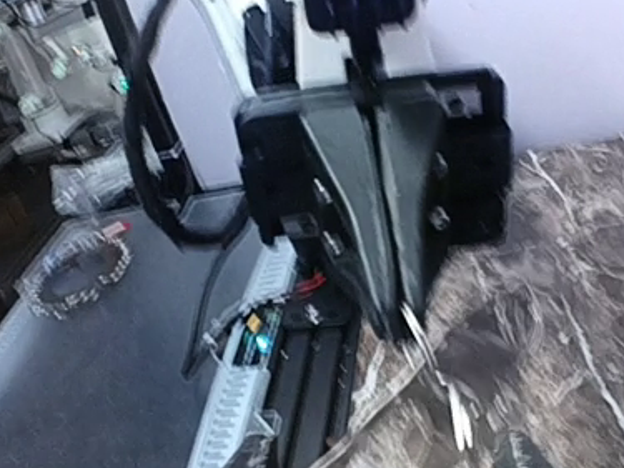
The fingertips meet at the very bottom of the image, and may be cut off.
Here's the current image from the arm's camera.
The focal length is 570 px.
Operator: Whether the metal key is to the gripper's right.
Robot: Yes.
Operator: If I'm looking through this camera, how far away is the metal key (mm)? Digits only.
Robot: 397
